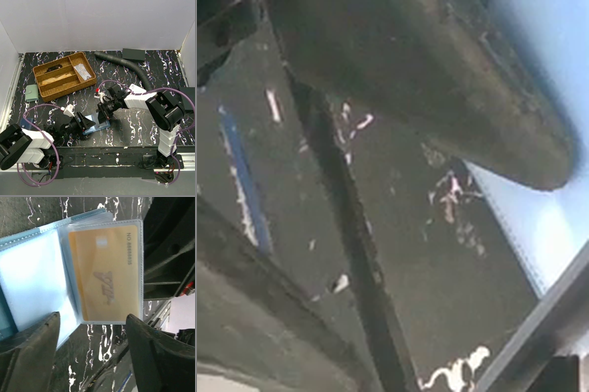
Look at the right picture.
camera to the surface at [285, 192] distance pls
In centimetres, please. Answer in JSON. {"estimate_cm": 34.1}
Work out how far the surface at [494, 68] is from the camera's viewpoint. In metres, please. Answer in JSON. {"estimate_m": 0.169}
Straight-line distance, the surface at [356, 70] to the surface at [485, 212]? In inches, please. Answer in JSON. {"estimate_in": 1.9}
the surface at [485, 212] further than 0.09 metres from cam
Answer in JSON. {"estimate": true}
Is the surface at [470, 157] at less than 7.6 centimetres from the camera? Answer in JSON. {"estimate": false}
